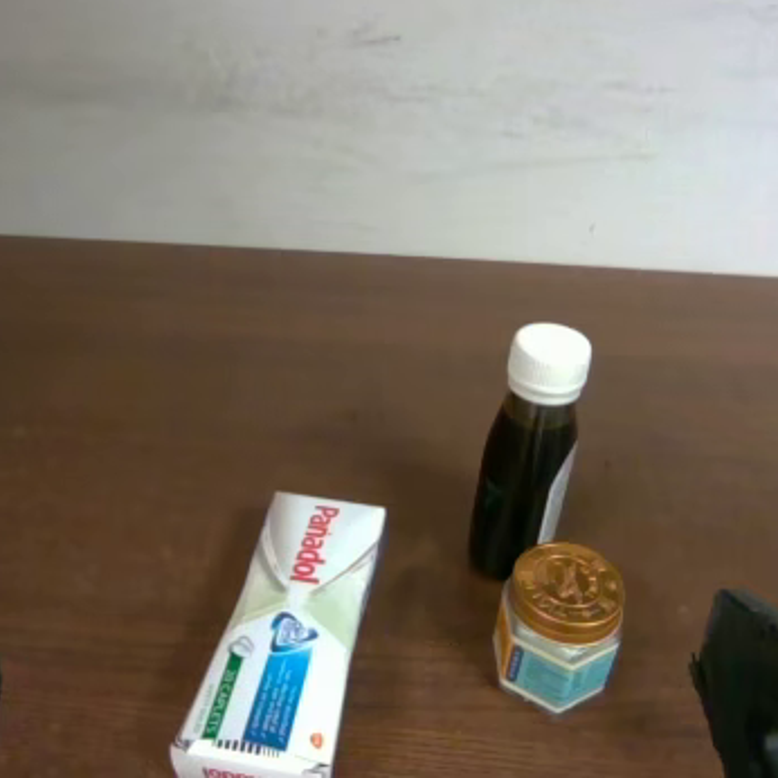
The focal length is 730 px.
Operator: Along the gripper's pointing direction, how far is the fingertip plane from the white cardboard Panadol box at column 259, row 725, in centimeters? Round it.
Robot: 9 centimeters.
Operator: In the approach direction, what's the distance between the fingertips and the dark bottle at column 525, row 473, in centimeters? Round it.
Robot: 18 centimeters.
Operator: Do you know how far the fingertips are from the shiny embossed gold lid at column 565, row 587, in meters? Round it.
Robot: 0.19 meters.
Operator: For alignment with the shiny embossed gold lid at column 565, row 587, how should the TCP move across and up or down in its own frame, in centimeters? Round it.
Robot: Right by 8 centimeters, then down by 11 centimeters.
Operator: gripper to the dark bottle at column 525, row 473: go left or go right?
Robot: Right.
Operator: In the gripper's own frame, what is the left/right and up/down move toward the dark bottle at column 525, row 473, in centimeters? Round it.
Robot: Right by 7 centimeters, then down by 9 centimeters.
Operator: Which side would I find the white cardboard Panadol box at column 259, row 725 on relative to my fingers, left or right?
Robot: Left.
